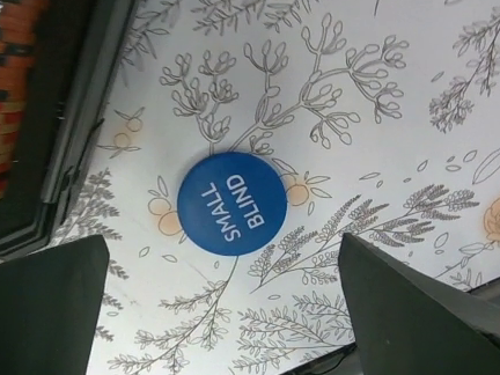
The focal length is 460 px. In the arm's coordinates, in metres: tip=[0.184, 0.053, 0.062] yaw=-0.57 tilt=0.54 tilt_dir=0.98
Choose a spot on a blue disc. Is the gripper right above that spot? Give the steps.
Blue disc: at (232, 204)
Going straight down, the gripper lands at: (220, 194)
Error right in the image ≈ 0.005 m
Error up in the image ≈ -0.005 m
Image right, in the arm's axes = (cos(yaw), sin(yaw)) = (cos(-0.57), sin(-0.57)) = (0.842, -0.540)
Image up, in the arm's axes = (-sin(yaw), cos(yaw)) = (0.540, 0.842)
Move = error right · image right + error up · image up = 0.005 · (0.842, -0.540) + (-0.005) · (0.540, 0.842) = (0.002, -0.007) m
Goal = tip + move = (0.184, 0.053) + (0.002, -0.007) = (0.186, 0.046) m
Length of the move = √(0.002² + (-0.007)²) = 0.007 m
Lined up (within 0.02 m)? 0.007 < 0.02, so yes
